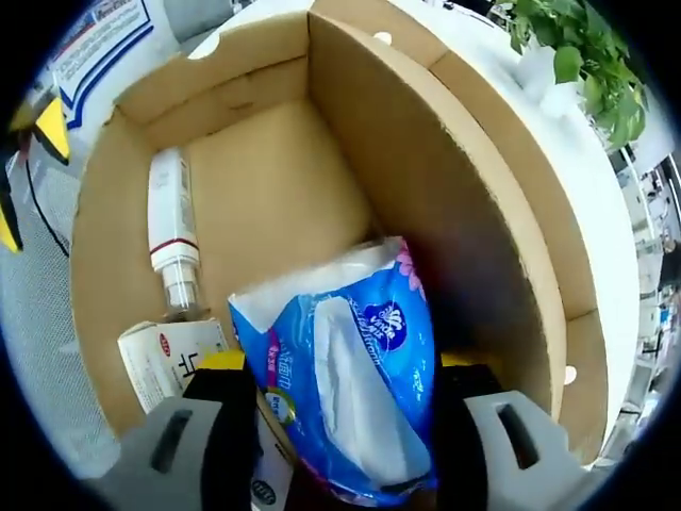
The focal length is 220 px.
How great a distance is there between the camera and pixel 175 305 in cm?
9.8

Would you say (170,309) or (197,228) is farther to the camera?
(197,228)

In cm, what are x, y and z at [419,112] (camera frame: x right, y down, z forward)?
(2.7, -4.8, 6.3)

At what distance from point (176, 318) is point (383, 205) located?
141 mm

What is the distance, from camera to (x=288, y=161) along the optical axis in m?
0.146

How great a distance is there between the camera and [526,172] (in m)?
0.135

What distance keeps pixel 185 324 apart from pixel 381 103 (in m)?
0.134

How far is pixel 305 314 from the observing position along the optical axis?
3.10 inches

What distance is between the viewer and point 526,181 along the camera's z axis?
0.137 m

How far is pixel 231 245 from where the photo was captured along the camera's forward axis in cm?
12.9

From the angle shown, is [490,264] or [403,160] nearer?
[490,264]

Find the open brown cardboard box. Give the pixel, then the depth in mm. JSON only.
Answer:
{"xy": [447, 181], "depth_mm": 67}

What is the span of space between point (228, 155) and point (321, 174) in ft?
0.251

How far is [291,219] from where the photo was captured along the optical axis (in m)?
0.136

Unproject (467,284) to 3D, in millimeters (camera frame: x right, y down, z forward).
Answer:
(49, 13, 76)

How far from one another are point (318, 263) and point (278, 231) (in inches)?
1.26

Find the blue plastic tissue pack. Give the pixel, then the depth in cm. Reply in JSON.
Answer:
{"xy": [346, 399], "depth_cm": 6.5}

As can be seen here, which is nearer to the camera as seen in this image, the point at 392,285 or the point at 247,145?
the point at 392,285

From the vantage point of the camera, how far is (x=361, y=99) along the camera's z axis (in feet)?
0.306
